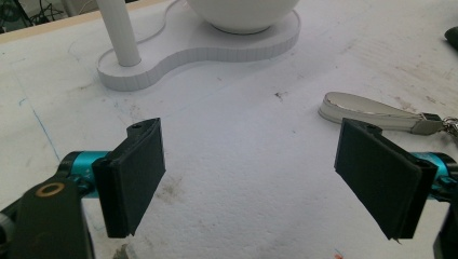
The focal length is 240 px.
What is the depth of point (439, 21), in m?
0.341
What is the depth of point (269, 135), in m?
0.182
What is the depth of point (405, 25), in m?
0.328
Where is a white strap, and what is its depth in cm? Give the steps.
Pixel: (342, 105)
Opposite edges: (321, 105), (441, 122)
Size in pixels = sqrt((441 - 321)^2 + (122 - 105)^2) = 121 px
Real size ≈ 9.0 cm
Distance from the camera = focal length * real size / size in pixels = 240 * 9.0 / 121 = 17.9 cm
